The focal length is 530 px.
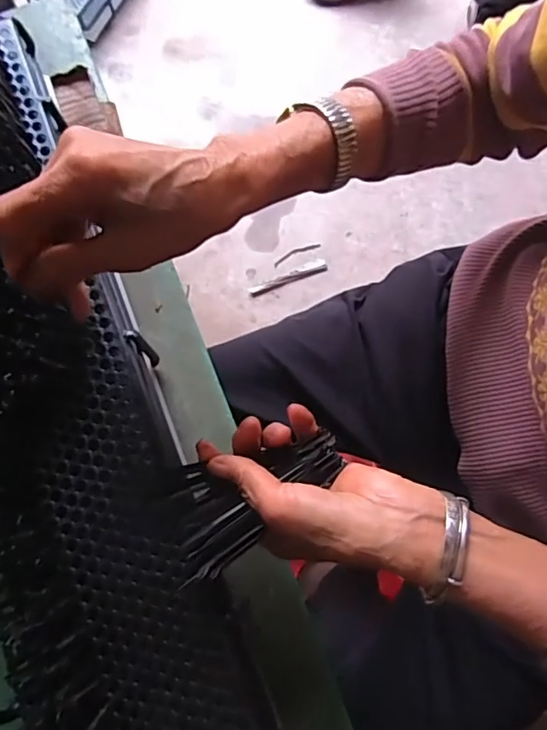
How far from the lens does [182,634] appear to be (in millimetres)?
333

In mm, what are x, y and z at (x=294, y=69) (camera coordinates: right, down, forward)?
(49, -681, 1295)

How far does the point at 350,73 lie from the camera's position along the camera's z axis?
1286mm

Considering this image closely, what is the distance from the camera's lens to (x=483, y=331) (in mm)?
432

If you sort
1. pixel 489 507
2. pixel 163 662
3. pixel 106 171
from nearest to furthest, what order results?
pixel 106 171 < pixel 163 662 < pixel 489 507

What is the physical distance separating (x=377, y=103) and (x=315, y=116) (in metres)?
0.042

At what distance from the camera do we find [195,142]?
1291 mm

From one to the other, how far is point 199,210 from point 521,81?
0.665 ft

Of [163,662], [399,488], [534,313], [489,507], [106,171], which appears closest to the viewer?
[106,171]

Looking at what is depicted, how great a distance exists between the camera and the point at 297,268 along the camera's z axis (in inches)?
45.16

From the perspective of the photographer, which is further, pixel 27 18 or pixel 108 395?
pixel 27 18

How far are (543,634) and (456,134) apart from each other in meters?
0.311

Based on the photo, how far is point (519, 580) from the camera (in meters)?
0.277

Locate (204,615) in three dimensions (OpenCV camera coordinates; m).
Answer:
(-0.045, 0.165, 0.337)

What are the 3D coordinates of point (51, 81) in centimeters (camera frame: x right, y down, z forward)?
(-21.7, -27.4, 54.2)

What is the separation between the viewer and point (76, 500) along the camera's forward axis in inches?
14.16

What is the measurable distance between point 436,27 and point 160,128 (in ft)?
2.313

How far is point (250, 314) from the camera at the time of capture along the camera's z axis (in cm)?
111.9

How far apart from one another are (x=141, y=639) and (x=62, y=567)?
71 millimetres

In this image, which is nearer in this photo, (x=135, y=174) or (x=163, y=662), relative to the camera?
(x=135, y=174)

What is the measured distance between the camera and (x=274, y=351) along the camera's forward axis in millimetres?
559

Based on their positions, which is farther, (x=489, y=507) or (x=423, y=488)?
(x=489, y=507)

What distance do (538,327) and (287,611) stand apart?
0.296 m
